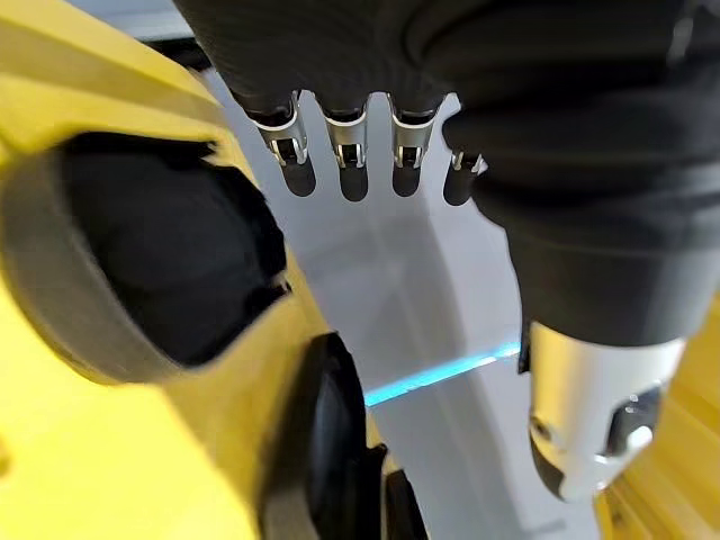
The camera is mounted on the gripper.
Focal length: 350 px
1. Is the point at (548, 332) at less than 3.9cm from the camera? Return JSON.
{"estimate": false}
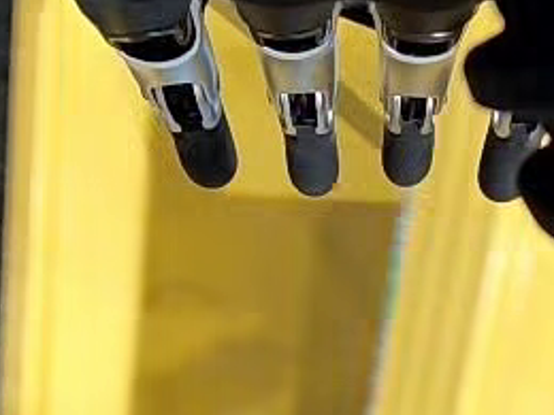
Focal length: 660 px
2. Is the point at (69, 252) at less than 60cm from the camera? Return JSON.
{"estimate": true}
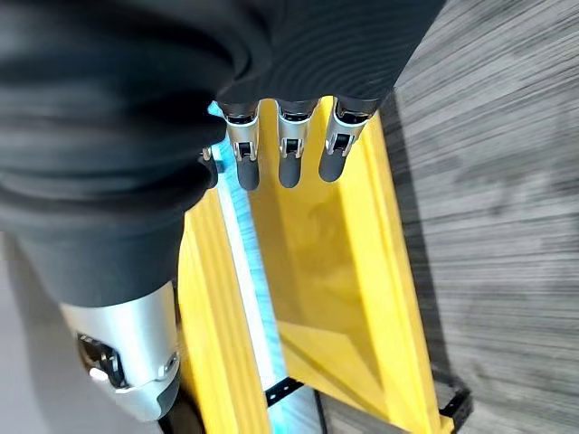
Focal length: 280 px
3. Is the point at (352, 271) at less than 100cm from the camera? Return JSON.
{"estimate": true}
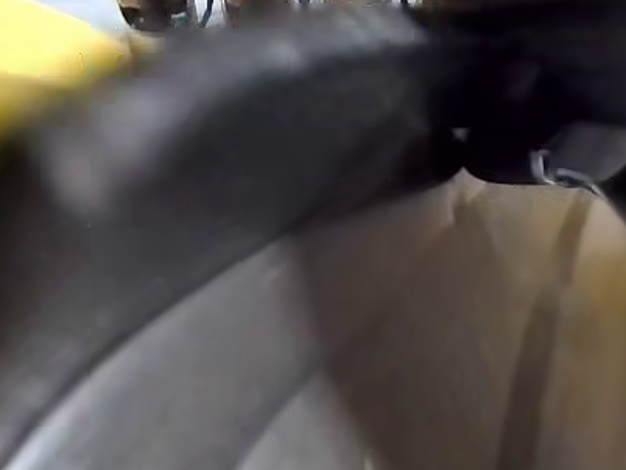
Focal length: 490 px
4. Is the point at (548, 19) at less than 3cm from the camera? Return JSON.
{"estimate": false}
